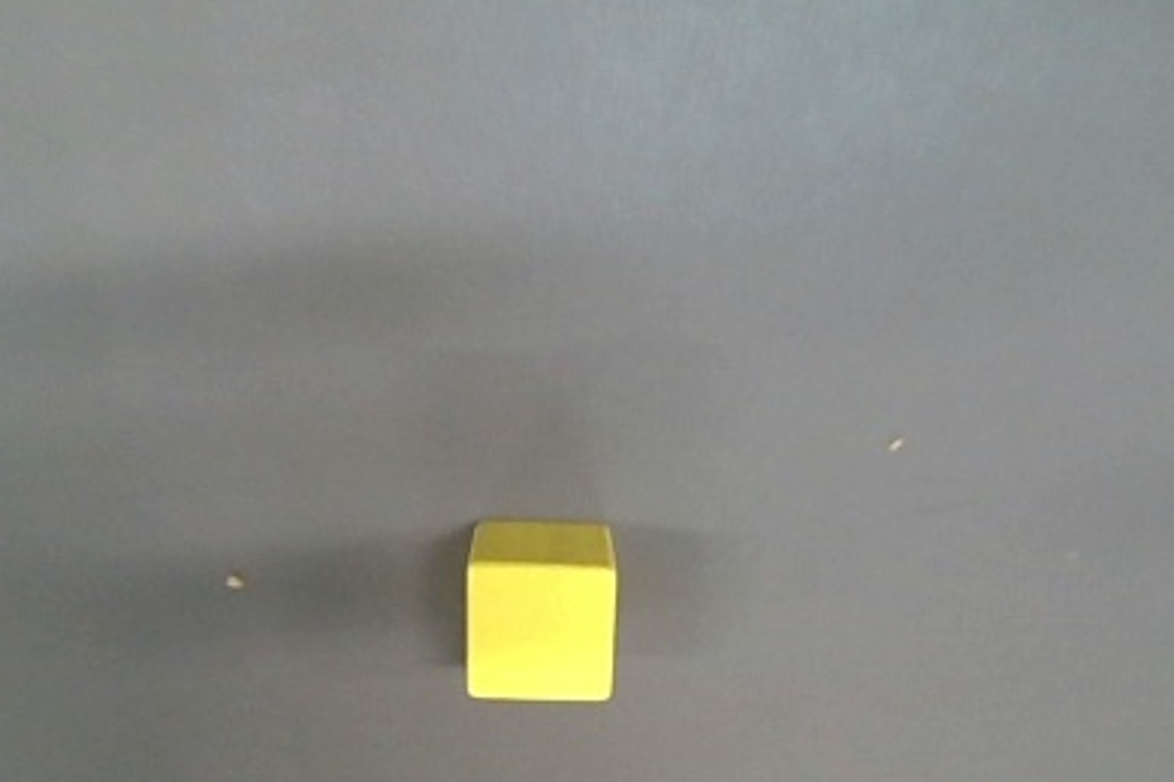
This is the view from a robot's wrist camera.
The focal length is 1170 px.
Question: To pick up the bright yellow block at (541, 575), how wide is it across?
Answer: 4.8cm

